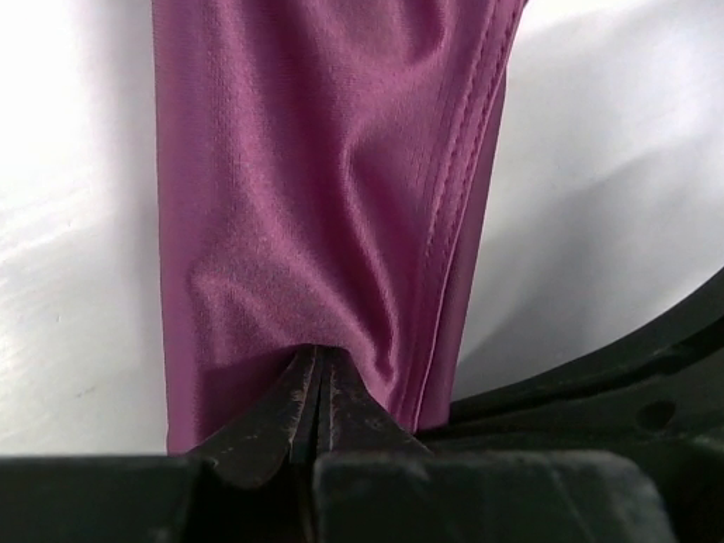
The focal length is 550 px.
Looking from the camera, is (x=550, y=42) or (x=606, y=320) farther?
(x=606, y=320)

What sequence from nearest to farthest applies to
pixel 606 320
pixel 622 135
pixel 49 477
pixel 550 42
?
pixel 49 477, pixel 550 42, pixel 622 135, pixel 606 320

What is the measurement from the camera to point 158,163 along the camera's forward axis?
4.67 inches

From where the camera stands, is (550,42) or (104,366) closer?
(104,366)

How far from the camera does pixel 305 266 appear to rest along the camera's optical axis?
0.13 metres

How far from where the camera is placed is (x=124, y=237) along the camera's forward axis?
0.12 meters

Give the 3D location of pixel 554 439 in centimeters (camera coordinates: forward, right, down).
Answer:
(14.1, 5.0, 4.3)

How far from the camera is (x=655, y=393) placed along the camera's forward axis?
12.9 centimetres

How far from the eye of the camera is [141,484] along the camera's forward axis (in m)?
0.03

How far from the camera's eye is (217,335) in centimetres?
13.1

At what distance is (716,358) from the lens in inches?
4.78

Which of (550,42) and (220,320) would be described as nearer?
(220,320)

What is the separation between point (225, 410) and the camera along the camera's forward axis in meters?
0.14

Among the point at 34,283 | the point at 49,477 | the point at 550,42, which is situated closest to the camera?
the point at 49,477

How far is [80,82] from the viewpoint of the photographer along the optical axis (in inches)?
4.31

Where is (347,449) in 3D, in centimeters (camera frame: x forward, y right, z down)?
(7.7, -0.2, 2.5)

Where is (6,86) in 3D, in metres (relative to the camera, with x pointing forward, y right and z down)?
(0.105, -0.069, -0.036)

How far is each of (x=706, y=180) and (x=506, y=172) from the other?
0.09 metres

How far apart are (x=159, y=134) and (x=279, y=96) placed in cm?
2.7

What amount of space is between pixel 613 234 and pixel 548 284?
29 mm

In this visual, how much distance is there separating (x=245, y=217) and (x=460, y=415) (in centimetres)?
9.2

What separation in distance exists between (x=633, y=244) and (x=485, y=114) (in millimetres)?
84

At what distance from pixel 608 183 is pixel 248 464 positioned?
153 mm
